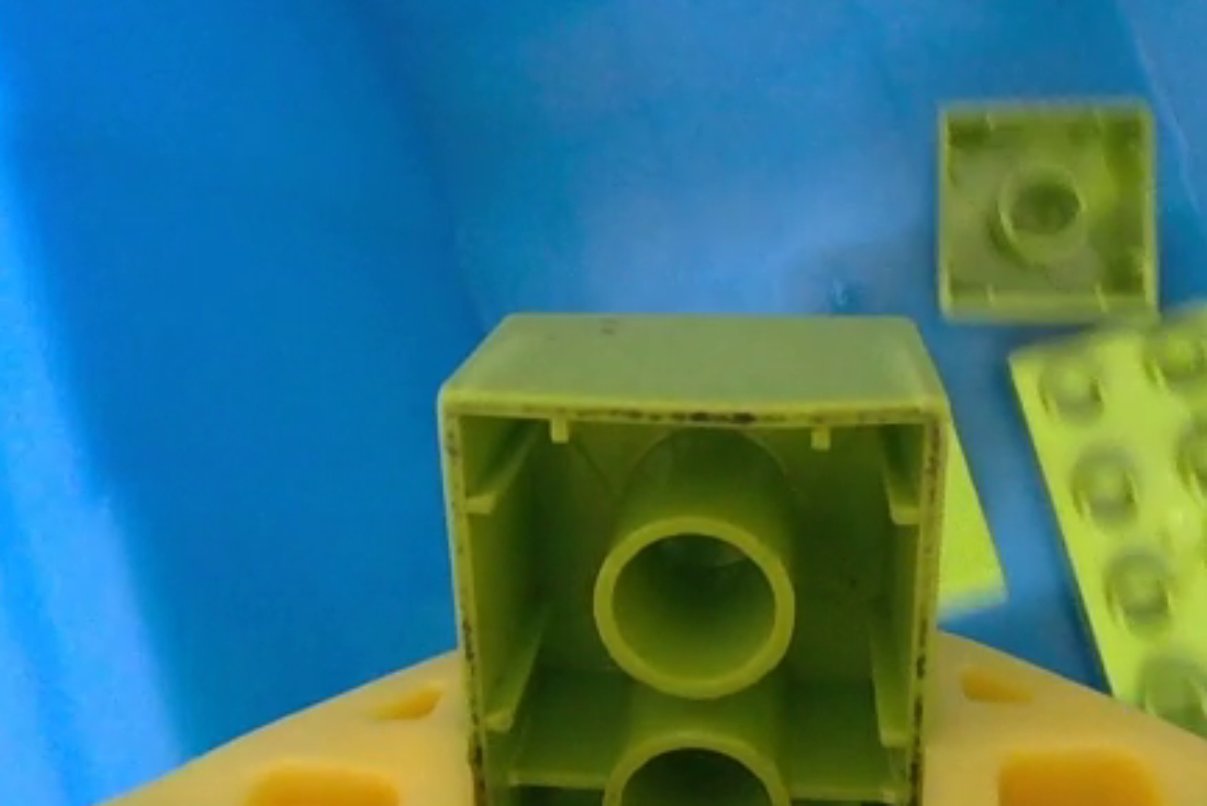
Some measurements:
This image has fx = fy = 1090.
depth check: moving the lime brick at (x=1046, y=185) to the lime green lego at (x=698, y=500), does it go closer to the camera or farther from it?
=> closer
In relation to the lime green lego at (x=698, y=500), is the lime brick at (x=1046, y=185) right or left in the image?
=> right
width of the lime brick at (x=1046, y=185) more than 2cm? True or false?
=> true
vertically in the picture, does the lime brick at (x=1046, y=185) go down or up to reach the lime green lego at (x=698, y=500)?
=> down
